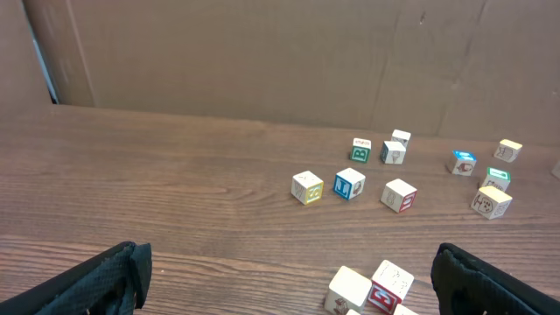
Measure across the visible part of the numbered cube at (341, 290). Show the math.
Physical span ≈ 3.1 cm
Opposite edges: (329, 286), (365, 299)
Span in the image = √((365 − 329)² + (299 − 286)²) = 38 px
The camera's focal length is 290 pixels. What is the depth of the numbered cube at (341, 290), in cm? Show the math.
Depth = focal length × physical span ÷ span in the image = 290 × 3.1 ÷ 38 = 23.7 cm
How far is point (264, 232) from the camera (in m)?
0.34
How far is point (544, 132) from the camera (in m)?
0.59
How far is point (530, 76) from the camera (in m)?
0.54
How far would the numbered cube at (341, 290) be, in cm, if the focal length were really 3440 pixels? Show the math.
Depth = focal length × physical span ÷ span in the image = 3440 × 3.1 ÷ 38 = 280.6 cm
